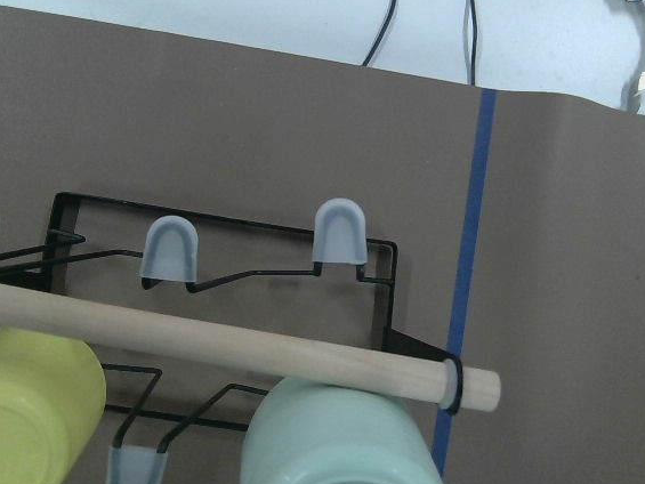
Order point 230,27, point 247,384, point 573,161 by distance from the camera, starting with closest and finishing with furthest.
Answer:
1. point 247,384
2. point 573,161
3. point 230,27

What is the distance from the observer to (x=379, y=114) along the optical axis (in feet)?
1.212

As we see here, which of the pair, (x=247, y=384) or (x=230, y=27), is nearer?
(x=247, y=384)

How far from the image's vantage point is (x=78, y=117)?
1.185ft

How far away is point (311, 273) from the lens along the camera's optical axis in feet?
1.141

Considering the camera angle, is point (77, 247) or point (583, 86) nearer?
point (77, 247)

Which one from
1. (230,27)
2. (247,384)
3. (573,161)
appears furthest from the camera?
(230,27)

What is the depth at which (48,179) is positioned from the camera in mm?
356

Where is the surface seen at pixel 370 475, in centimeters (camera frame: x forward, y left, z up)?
(14.5, -1.3, -6.3)

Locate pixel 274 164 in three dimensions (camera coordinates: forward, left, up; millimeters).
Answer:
(364, 33, 53)

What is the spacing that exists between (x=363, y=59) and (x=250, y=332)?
1.180 feet

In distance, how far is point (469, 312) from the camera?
360 millimetres

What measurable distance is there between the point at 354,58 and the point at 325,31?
0.036 metres

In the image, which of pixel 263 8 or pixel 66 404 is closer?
pixel 66 404

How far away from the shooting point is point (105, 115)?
1.188 ft

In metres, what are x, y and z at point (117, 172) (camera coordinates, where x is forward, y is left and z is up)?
(0.359, 0.141, 0.047)

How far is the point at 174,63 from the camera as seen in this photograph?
36.7 centimetres

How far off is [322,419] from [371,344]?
7.66 inches

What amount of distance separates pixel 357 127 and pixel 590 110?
0.163 metres

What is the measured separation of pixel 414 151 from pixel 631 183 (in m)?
0.152

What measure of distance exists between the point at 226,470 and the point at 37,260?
187 mm

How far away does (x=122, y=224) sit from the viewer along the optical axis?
0.355m

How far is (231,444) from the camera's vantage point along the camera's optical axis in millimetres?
345
